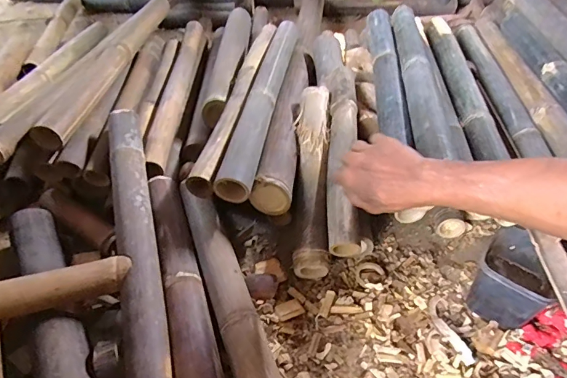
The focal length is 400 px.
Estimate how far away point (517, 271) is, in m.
0.588
